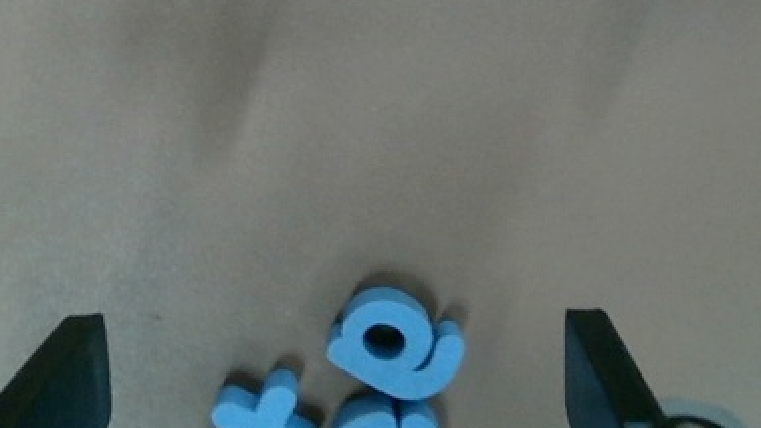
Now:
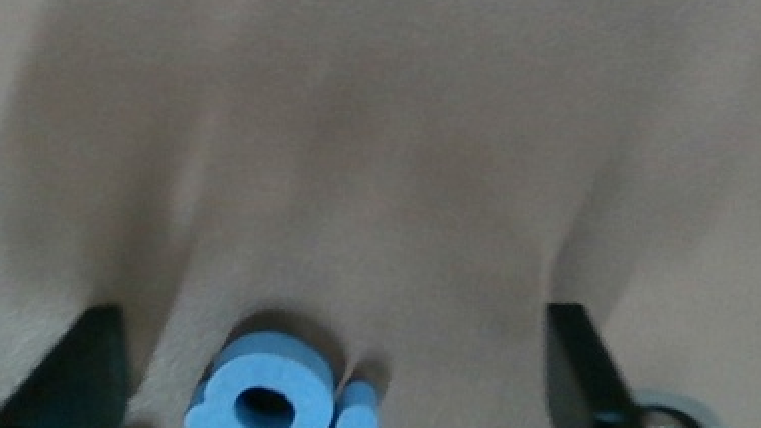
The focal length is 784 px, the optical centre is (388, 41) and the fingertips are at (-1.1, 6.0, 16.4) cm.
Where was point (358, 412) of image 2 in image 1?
[450, 340]
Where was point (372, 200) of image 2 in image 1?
[440, 167]
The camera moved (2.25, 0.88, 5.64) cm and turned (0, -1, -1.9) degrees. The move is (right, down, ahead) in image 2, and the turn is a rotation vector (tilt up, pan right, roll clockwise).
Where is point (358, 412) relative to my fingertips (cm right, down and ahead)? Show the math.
Same point in image 1: (450, 340)
Lens distortion: small
With the camera's turn undone = (450, 340) rotated by (0, 1, 1.9) degrees = (454, 343)
Parallax in x = 454 - 358 = 96 px
Pixels from centre = 454 - 388 = 66 px
Depth = (focal length * move right - pixels from centre * move ahead) / parallax = (784 * 2.25 - 66 * 5.64) / 96 = (1764 - 372.24) / 96 = 1391.76 / 96 = 14.5 cm
Right of the camera = (x - centre x) * depth / focal length = (358 - 388) * 14.5 / 784 = -0.6 cm
Down from the camera = (y - centre y) * depth / focal length = (412 - 41) * 14.5 / 784 = 6.9 cm
From the fingertips = (right, down, depth) - fingertips = (-0.6, 6.9, 14.5) - (-1.1, 6.0, 16.4) = (0.5, 0.9, -1.9) cm
Between the fingers? yes
